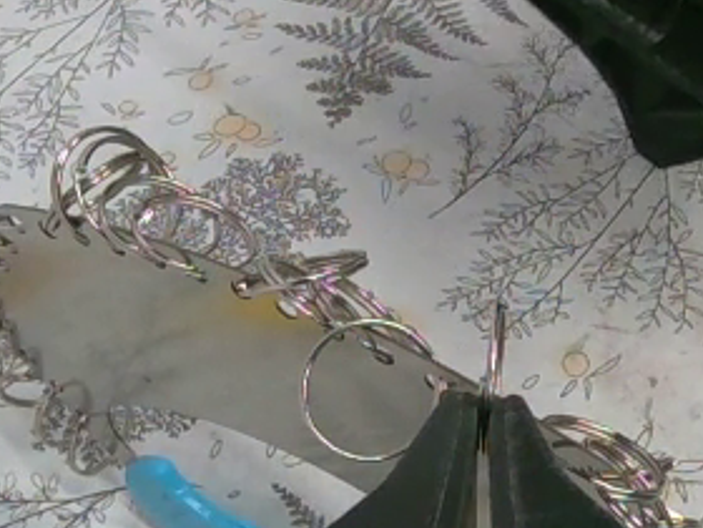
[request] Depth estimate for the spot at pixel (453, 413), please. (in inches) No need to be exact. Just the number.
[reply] 5
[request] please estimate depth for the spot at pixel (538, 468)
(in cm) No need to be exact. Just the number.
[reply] 11
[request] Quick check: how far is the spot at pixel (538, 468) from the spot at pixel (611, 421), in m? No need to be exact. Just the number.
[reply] 0.17
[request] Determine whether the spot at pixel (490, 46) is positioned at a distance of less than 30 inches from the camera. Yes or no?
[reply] yes
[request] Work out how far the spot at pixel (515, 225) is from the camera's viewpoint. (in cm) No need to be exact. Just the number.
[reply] 31
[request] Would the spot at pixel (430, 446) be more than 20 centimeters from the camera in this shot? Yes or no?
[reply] no
